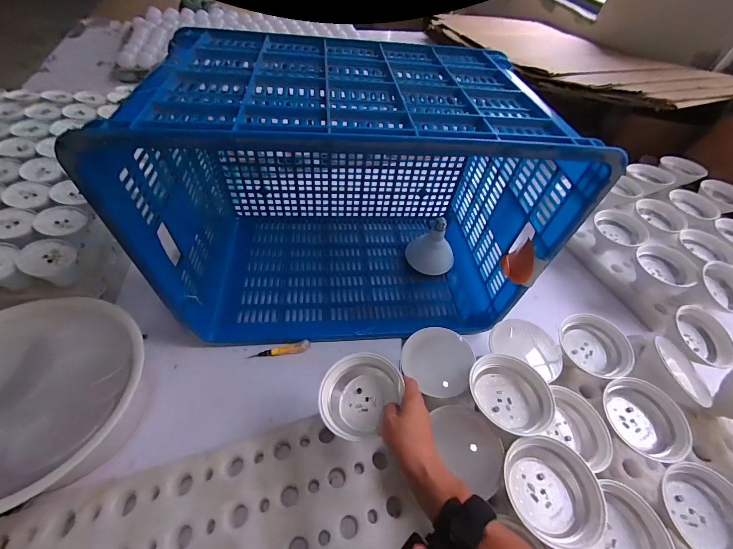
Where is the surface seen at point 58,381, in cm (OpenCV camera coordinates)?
(-43.1, 15.0, 43.4)

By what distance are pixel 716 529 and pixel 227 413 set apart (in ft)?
2.365

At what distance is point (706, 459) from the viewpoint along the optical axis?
1.679 feet

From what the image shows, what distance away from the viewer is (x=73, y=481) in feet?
1.422

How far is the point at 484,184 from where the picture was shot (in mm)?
651

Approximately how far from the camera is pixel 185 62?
411mm

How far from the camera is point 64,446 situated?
1.382ft

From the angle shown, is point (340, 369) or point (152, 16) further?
point (152, 16)

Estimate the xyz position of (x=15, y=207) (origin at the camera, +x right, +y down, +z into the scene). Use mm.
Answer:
(-561, -106, 496)

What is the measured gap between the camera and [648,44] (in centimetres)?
133.6

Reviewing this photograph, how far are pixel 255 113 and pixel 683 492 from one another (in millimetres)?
743

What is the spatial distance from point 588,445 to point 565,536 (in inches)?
6.03

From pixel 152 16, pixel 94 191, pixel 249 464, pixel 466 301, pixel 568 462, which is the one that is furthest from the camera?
pixel 152 16

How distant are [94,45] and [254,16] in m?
0.666

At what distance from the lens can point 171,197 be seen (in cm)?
46.0

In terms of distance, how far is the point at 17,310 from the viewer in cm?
46.5

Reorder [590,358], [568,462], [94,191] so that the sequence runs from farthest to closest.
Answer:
[590,358], [568,462], [94,191]

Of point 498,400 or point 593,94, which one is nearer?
point 498,400

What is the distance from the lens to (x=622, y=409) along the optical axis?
0.496 metres

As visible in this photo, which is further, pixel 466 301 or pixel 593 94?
pixel 593 94

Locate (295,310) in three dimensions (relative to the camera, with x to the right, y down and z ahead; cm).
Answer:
(-14.6, 7.5, 64.0)

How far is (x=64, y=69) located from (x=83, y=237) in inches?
41.49

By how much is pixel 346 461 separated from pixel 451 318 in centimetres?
34.1
